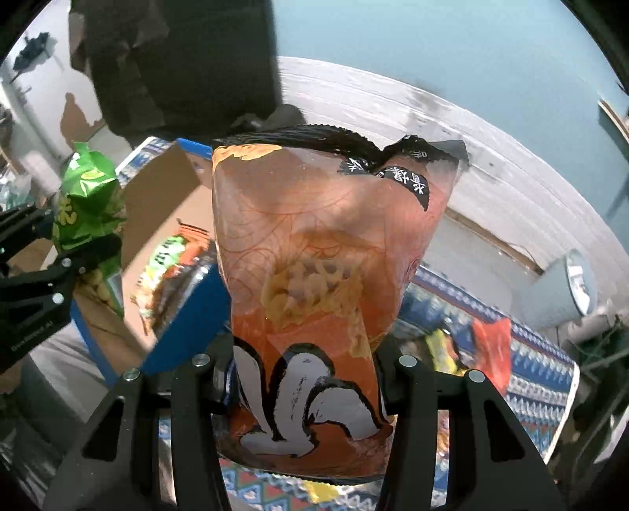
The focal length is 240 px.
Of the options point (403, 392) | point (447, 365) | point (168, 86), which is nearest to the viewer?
point (403, 392)

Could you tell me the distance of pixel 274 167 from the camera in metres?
0.077

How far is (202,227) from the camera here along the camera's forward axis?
0.338 m

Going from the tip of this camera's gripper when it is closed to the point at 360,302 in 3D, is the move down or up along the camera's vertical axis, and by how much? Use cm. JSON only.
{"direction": "up", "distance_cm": 2.2}

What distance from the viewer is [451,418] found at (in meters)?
0.060

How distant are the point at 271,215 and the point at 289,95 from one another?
89.2 centimetres

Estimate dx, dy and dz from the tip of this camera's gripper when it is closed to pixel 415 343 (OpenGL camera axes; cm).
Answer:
(12.7, -6.6, -11.9)

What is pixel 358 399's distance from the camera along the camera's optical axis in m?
0.064

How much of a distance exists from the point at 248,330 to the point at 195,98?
0.696 meters

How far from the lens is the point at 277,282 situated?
70 millimetres

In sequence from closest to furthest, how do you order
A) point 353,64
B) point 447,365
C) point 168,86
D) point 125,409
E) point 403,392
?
point 125,409 < point 403,392 < point 447,365 < point 168,86 < point 353,64

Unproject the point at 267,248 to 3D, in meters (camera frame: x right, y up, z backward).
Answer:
(-0.011, 0.002, -0.073)

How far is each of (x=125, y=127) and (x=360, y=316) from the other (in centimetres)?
77.8

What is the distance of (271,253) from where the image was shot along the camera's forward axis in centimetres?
7.2

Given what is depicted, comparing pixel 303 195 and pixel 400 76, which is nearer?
pixel 303 195

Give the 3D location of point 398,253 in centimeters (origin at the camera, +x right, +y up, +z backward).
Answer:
(3.0, 0.1, -7.6)

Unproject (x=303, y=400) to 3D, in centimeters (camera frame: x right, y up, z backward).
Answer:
(-0.1, -4.4, -6.4)

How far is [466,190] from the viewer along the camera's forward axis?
2.148 ft

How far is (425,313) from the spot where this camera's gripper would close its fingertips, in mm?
218

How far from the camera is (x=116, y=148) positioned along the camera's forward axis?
1.191 meters

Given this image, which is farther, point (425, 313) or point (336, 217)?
point (425, 313)

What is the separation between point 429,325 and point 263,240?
281 millimetres

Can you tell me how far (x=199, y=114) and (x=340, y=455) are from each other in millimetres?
760

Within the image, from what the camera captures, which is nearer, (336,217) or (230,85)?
(336,217)

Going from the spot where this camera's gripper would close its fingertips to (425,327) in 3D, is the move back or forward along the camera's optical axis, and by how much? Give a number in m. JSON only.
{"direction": "forward", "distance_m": 0.144}

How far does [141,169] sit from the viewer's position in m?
0.284
